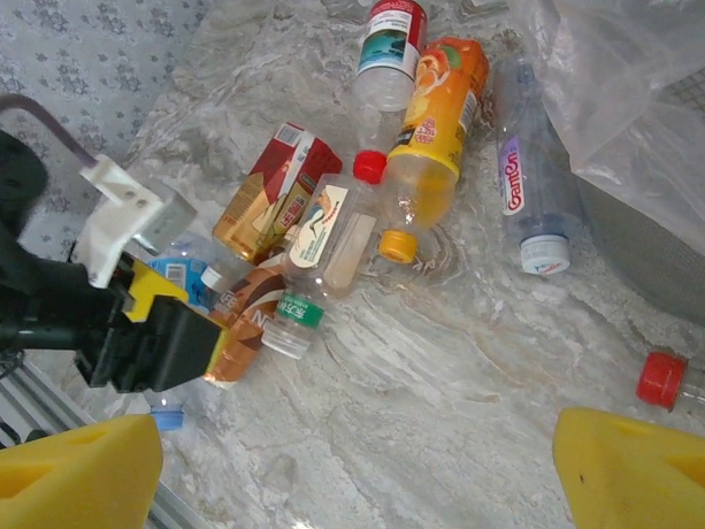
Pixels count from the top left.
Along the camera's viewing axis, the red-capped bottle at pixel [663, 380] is 246mm out.
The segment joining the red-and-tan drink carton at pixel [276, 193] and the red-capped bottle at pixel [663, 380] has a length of 329mm.
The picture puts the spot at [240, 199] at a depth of 436mm.
